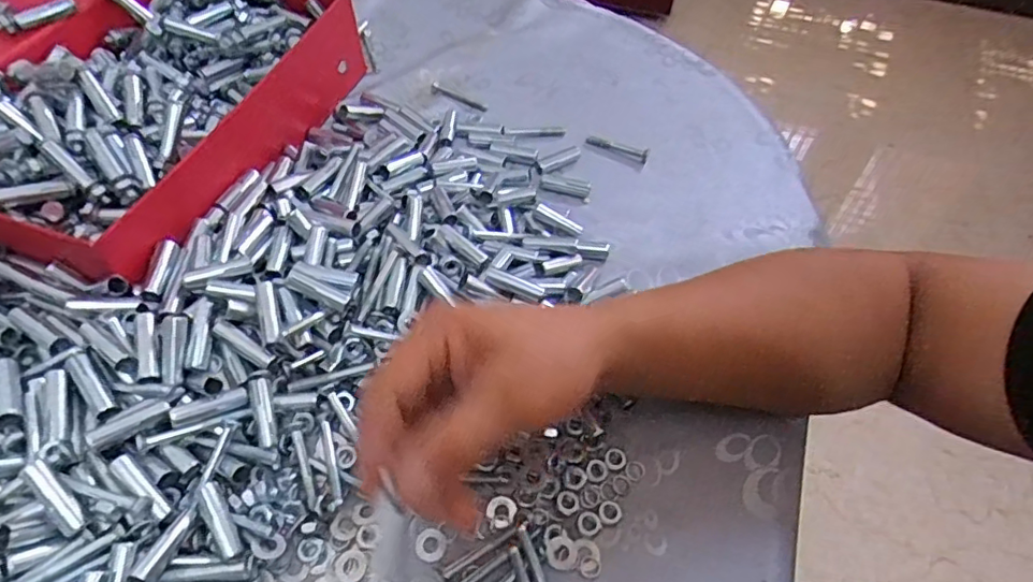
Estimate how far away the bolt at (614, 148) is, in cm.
51.9
